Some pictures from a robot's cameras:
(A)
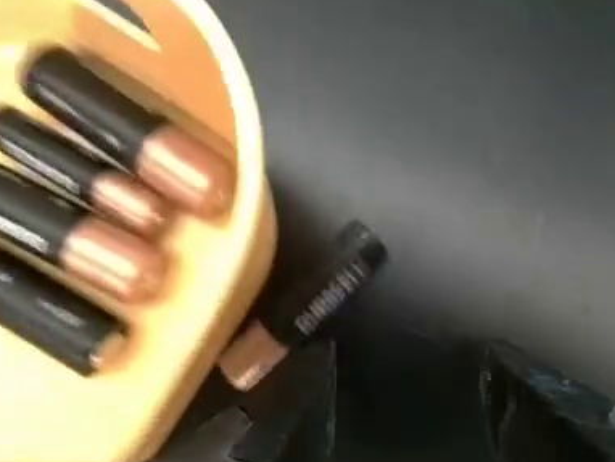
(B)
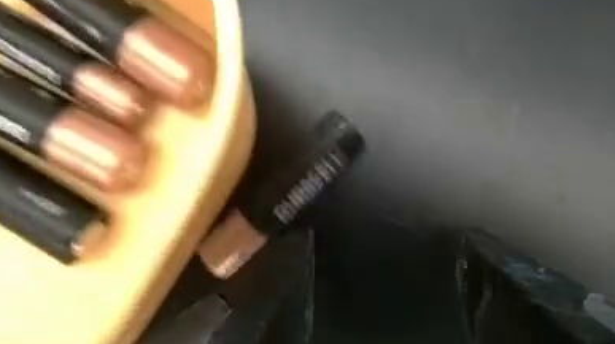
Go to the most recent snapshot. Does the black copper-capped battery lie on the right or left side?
left
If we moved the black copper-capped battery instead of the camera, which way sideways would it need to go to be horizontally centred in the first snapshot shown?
right
